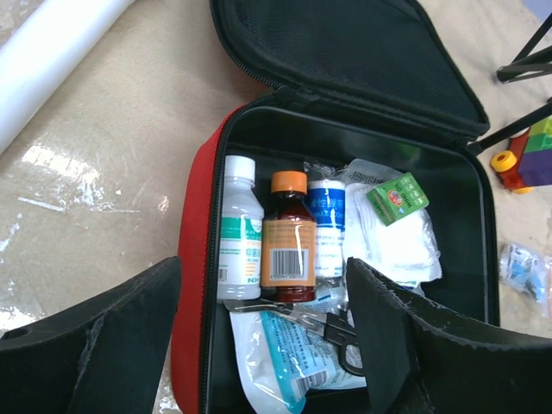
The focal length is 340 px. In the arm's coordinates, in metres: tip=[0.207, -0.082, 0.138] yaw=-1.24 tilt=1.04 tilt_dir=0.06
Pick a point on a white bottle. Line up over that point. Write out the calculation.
White bottle: at (240, 233)
Spot straight below the gripper: (215, 262)
Offset right in the picture ≈ 0.016 m
Offset up in the picture ≈ 0.020 m
Picture right, in the arm's axes = (cos(yaw), sin(yaw)) = (cos(-1.24), sin(-1.24)) = (0.325, -0.946)
Picture up, in the arm's axes = (-sin(yaw), cos(yaw)) = (0.946, 0.325)
Move = offset right · picture right + offset up · picture up = 0.016 · (0.325, -0.946) + 0.020 · (0.946, 0.325) = (0.024, -0.009) m
Goal = tip + move = (0.207, -0.082) + (0.024, -0.009) = (0.231, -0.091) m
Length of the move = √(0.024² + (-0.009)²) = 0.026 m
Lined up before the move (within 0.02 m)? 0.026 ≥ 0.02, so no
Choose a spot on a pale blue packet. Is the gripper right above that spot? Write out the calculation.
Pale blue packet: at (289, 354)
Spot straight below the gripper: (215, 262)
Offset right in the picture ≈ 0.066 m
Offset up in the picture ≈ -0.069 m
Picture right, in the arm's axes = (cos(yaw), sin(yaw)) = (cos(-1.24), sin(-1.24)) = (0.325, -0.946)
Picture up, in the arm's axes = (-sin(yaw), cos(yaw)) = (0.946, 0.325)
Move = offset right · picture right + offset up · picture up = 0.066 · (0.325, -0.946) + (-0.069) · (0.946, 0.325) = (-0.044, -0.085) m
Goal = tip + move = (0.207, -0.082) + (-0.044, -0.085) = (0.163, -0.167) m
Length of the move = √((-0.044)² + (-0.085)²) = 0.096 m
Lined up (within 0.02 m)? 0.096 ≥ 0.02, so no
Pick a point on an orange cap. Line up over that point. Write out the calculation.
Orange cap: at (289, 182)
Spot straight below the gripper: (215, 262)
Offset right in the picture ≈ 0.059 m
Offset up in the picture ≈ 0.061 m
Picture right, in the arm's axes = (cos(yaw), sin(yaw)) = (cos(-1.24), sin(-1.24)) = (0.325, -0.946)
Picture up, in the arm's axes = (-sin(yaw), cos(yaw)) = (0.946, 0.325)
Move = offset right · picture right + offset up · picture up = 0.059 · (0.325, -0.946) + 0.061 · (0.946, 0.325) = (0.077, -0.036) m
Goal = tip + move = (0.207, -0.082) + (0.077, -0.036) = (0.284, -0.118) m
Length of the move = √(0.077² + (-0.036)²) = 0.085 m
Lined up before the move (within 0.02 m)? 0.085 ≥ 0.02, so no
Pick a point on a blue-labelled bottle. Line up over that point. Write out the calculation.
Blue-labelled bottle: at (326, 226)
Spot straight below the gripper: (215, 262)
Offset right in the picture ≈ 0.096 m
Offset up in the picture ≈ 0.029 m
Picture right, in the arm's axes = (cos(yaw), sin(yaw)) = (cos(-1.24), sin(-1.24)) = (0.325, -0.946)
Picture up, in the arm's axes = (-sin(yaw), cos(yaw)) = (0.946, 0.325)
Move = offset right · picture right + offset up · picture up = 0.096 · (0.325, -0.946) + 0.029 · (0.946, 0.325) = (0.059, -0.081) m
Goal = tip + move = (0.207, -0.082) + (0.059, -0.081) = (0.266, -0.163) m
Length of the move = √(0.059² + (-0.081)²) = 0.100 m
Lined up before the move (within 0.02 m)? 0.100 ≥ 0.02, so no
